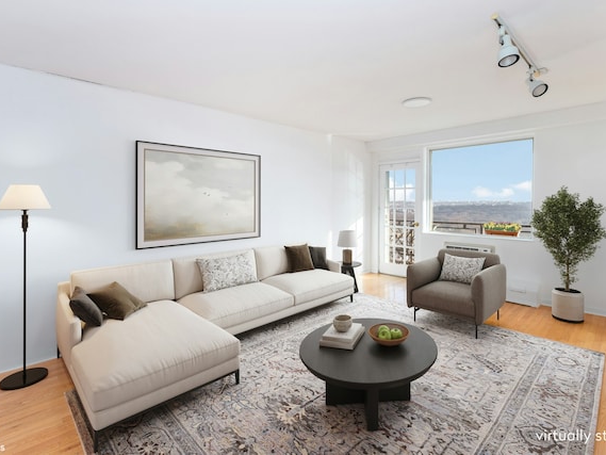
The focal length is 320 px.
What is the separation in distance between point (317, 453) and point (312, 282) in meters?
2.19

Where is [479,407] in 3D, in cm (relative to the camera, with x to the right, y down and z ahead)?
(120, 121, 215)

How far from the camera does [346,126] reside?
475 cm

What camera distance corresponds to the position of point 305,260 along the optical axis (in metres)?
4.39

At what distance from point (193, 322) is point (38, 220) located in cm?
163

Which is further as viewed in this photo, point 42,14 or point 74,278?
point 74,278

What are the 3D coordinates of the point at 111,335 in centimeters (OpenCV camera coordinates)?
(-136, 76, 235)

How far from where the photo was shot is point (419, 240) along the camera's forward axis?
5566mm

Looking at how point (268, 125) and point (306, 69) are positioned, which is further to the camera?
point (268, 125)

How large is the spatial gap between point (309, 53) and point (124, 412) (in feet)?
8.81

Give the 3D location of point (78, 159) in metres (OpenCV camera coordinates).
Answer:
(-2.04, -0.62, 3.02)

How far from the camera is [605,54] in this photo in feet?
7.96

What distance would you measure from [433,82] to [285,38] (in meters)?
1.57

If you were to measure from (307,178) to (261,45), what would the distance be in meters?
2.78

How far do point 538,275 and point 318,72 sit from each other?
394 centimetres

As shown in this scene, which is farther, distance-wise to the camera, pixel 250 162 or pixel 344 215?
pixel 344 215

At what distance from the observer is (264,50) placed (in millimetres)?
2408

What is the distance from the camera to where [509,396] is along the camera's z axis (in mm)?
2264

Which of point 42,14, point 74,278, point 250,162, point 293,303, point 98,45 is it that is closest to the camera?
point 42,14

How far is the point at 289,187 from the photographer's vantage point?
4.79 metres

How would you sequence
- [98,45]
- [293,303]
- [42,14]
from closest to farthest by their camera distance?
[42,14] < [98,45] < [293,303]

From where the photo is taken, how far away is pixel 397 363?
2.02 meters

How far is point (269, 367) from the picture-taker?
2.74m
